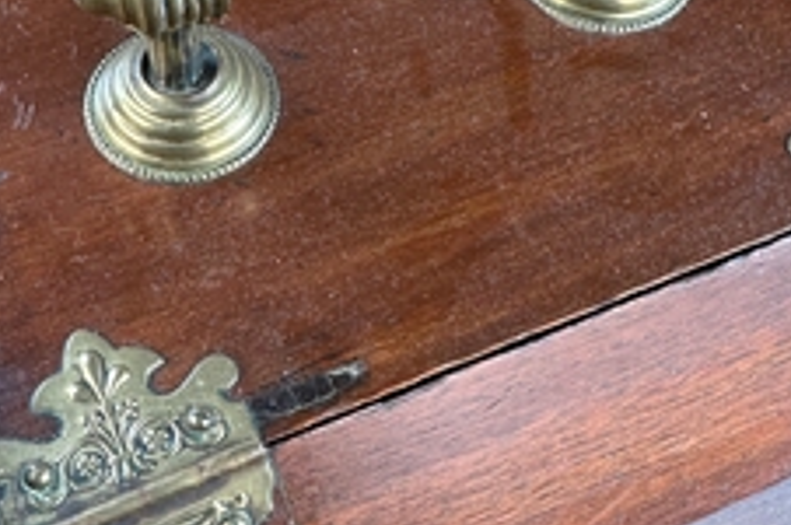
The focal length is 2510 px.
(1) How far from the camera would you say the brass handle base plate seen at column 183, row 117 is? No need to be exact.
Solution: about 27 inches
(2) Compute the depth of pixel column 414, row 467 in camera coordinates. No need to be exact.
Solution: about 26 inches
(3) Estimate how far the wooden box lid seen at column 365, row 54 lies from pixel column 187, row 229 in the physical scene. No need to be exact.
Solution: about 3 inches
(4) Is it more than 45 inches from the camera to the wooden box lid seen at column 365, row 54? True or false?
Solution: false
(5) What depth would a depth sensor at the camera report for pixel column 187, row 229? No need to be exact.
Solution: about 27 inches
(6) Report the depth value at pixel column 190, row 138. No need to be exact.
Solution: about 27 inches
